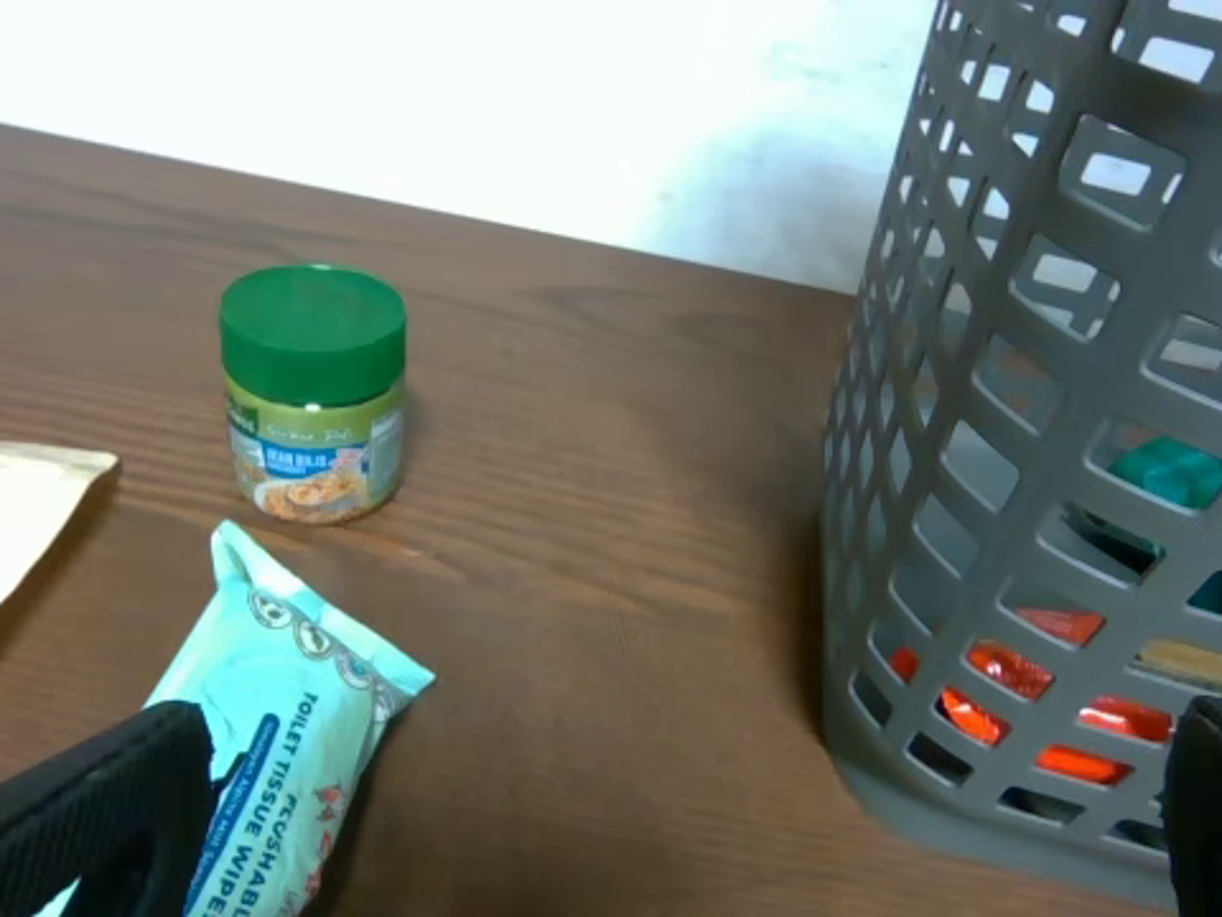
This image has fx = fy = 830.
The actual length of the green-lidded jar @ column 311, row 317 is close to 10.0 cm.
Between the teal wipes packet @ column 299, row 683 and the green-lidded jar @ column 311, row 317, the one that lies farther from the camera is the green-lidded jar.
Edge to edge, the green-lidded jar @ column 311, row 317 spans 6.1 cm.
